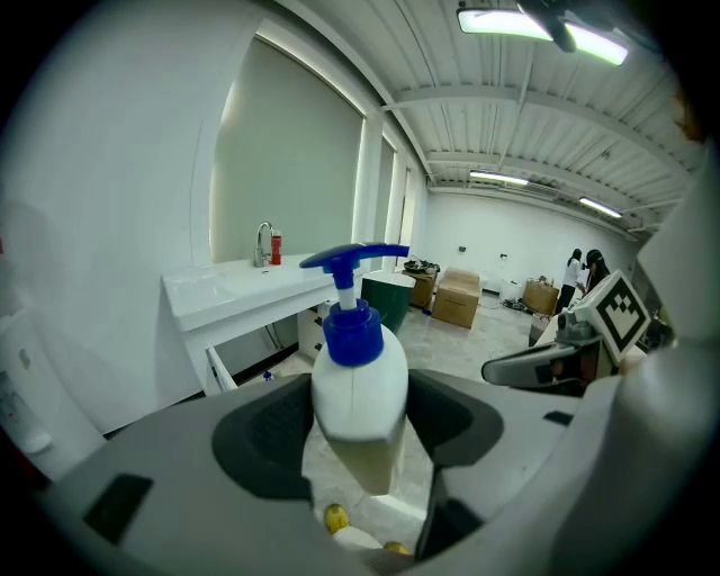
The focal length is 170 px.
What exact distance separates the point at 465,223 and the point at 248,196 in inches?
195.68

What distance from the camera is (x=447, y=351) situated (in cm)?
160.0

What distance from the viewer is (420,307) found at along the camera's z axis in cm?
268.6

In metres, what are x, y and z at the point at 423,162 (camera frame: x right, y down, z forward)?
(1.401, -2.780, 3.116)

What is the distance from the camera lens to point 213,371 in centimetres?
43.2

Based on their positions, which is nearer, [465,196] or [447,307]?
[447,307]

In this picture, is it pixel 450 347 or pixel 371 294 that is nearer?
pixel 371 294

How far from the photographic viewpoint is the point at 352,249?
68 millimetres

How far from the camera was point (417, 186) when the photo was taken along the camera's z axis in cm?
342.1

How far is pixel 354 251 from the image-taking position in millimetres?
67

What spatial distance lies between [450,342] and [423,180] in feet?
12.996

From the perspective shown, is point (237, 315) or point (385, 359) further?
point (237, 315)

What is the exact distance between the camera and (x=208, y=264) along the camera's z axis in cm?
76.2

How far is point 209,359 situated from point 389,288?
1.216 m

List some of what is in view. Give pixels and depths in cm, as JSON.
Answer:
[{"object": "pump bottle", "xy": [360, 371], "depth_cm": 7.2}]

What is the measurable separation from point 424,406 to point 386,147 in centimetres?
320.7

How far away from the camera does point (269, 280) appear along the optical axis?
67.4cm

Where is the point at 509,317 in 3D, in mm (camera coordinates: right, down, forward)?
(2799, 551, 2571)
